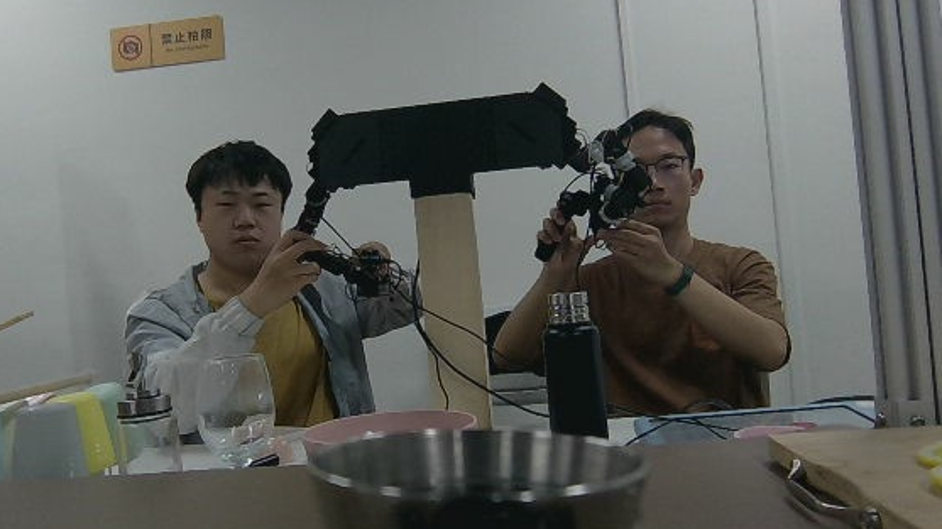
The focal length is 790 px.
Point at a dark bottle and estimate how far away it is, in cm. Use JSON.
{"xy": [572, 359], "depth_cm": 95.2}
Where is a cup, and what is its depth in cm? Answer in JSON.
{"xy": [234, 401], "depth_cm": 75.8}
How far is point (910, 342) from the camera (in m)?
0.59
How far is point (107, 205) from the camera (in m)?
2.69
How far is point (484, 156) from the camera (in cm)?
126.1
